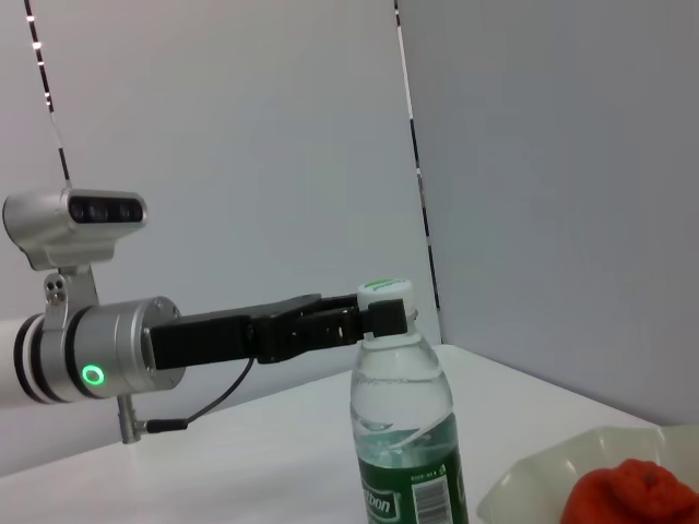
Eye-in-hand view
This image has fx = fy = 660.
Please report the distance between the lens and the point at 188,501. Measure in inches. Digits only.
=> 22.6
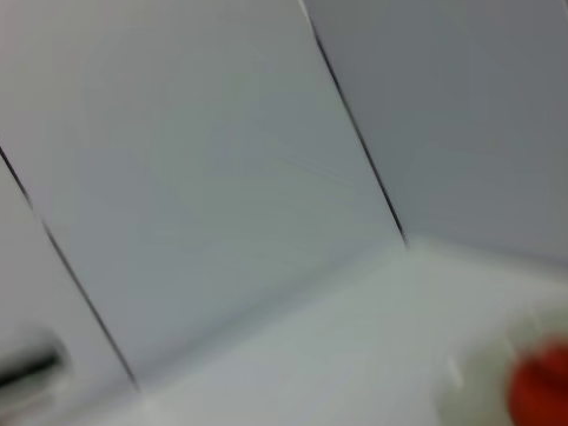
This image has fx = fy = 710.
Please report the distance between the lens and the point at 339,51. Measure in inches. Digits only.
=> 34.6
